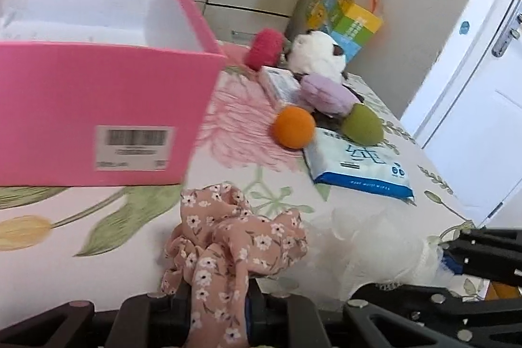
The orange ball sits 0.33 m from the camera.
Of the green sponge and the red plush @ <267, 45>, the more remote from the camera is the red plush.
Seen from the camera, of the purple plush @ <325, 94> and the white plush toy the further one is the white plush toy.
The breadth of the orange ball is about 0.04 m.
